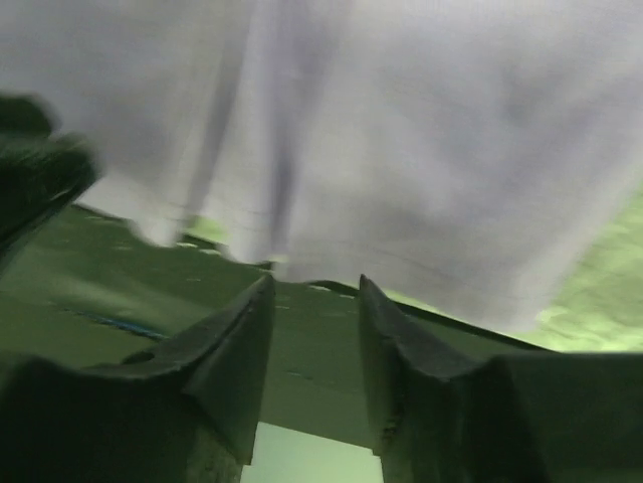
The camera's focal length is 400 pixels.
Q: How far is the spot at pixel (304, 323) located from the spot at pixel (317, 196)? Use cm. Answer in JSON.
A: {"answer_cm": 7.0}
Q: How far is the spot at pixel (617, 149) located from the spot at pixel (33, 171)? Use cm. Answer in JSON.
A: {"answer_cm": 18.0}
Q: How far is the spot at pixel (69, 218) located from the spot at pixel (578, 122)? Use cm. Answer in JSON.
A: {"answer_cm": 20.6}
